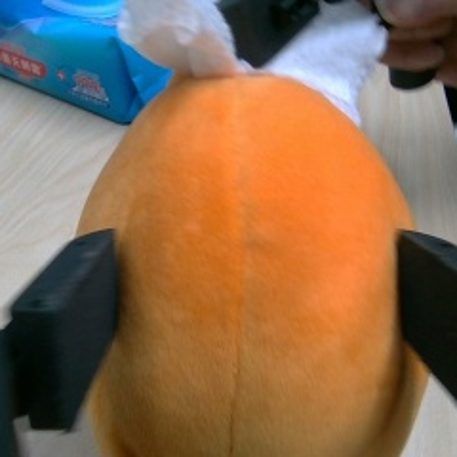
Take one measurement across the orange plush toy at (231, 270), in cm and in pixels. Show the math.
True size ≈ 5.7 cm
Edge pixels: (122, 275), (392, 263)
Apparent size = √((392 − 122)² + (275 − 263)²) = 270 px
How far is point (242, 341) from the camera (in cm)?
7.4
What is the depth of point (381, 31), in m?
0.146
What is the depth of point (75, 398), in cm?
6.7
